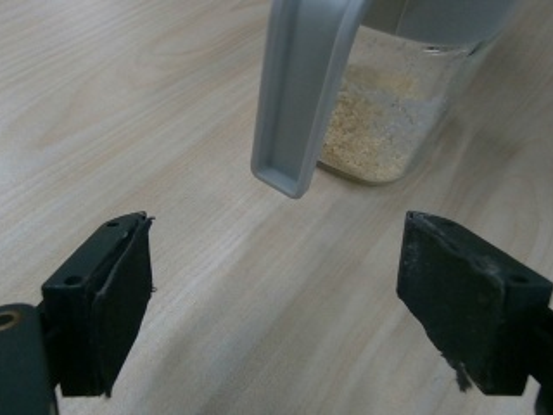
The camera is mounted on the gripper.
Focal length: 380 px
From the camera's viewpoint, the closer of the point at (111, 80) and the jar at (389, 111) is the jar at (389, 111).
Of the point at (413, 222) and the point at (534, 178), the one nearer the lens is the point at (413, 222).
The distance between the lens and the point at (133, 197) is 15.4cm.
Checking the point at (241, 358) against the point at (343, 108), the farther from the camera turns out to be the point at (343, 108).
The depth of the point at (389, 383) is 12.4cm.
